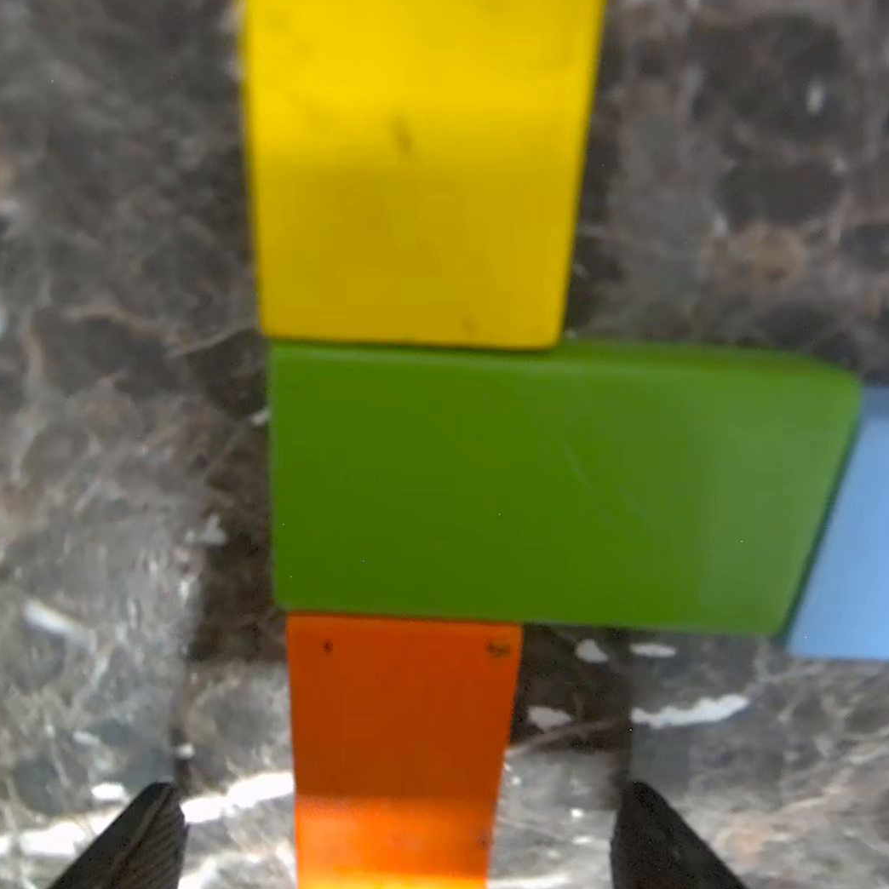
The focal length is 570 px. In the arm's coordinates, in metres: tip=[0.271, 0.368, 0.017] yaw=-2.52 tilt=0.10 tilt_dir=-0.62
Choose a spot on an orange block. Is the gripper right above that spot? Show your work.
Orange block: pixel (403, 728)
Where the gripper would land: (397, 799)
Gap right in the image: about 0.001 m
Gap up in the image: about 0.026 m
Image right, in the arm's axes = (cos(yaw), sin(yaw)) = (cos(-2.52), sin(-2.52)) = (-0.813, -0.582)
Image up, in the arm's axes = (-sin(yaw), cos(yaw)) = (0.582, -0.813)
Move = gap right * image right + gap up * image up = 0.001 * (-0.813, -0.582) + 0.026 * (0.582, -0.813) = (0.014, -0.022) m
New position = tip + move = (0.271, 0.368) + (0.014, -0.022) = (0.285, 0.346) m
Length of the move = sqrt(0.014^2 + (-0.022)^2) = 0.026 m
Lined up (within 0.02 m)? 0.026 >= 0.02, so no
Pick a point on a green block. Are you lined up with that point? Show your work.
Green block: pixel (546, 489)
Where the gripper would land: (397, 799)
Gap right in the image: about 0.016 m
Gap up in the image: about 0.059 m
Image right, in the arm's axes = (cos(yaw), sin(yaw)) = (cos(-2.52), sin(-2.52)) = (-0.813, -0.582)
Image up, in the arm's axes = (-sin(yaw), cos(yaw)) = (0.582, -0.813)
Move = gap right * image right + gap up * image up = 0.016 * (-0.813, -0.582) + 0.059 * (0.582, -0.813) = (0.021, -0.057) m
New position = tip + move = (0.271, 0.368) + (0.021, -0.057) = (0.292, 0.311) m
Length of the move = sqrt(0.021^2 + (-0.057)^2) = 0.061 m
Lined up (within 0.02 m)? 0.061 >= 0.02, so no
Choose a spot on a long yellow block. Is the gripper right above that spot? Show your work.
Long yellow block: pixel (416, 145)
Where the gripper would land: (397, 799)
Gap right in the image: about 0.002 m
Gap up in the image: about 0.088 m
Image right, in the arm's axes = (cos(yaw), sin(yaw)) = (cos(-2.52), sin(-2.52)) = (-0.813, -0.582)
Image up, in the arm's axes = (-sin(yaw), cos(yaw)) = (0.582, -0.813)
Move = gap right * image right + gap up * image up = 0.002 * (-0.813, -0.582) + 0.088 * (0.582, -0.813) = (0.050, -0.073) m
New position = tip + move = (0.271, 0.368) + (0.050, -0.073) = (0.321, 0.295) m
Length of the move = sqrt(0.050^2 + (-0.073)^2) = 0.088 m
Lined up (within 0.02 m)? 0.088 >= 0.02, so no
